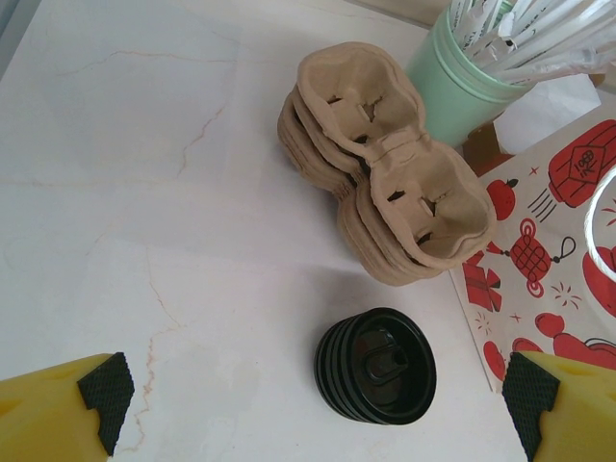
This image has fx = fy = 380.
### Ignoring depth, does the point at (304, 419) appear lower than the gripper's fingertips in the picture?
Yes

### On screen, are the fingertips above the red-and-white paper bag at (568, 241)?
No

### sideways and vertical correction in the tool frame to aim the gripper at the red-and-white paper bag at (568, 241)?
Right 0.190 m / down 0.056 m

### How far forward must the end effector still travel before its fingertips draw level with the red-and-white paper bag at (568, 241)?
0.180 m

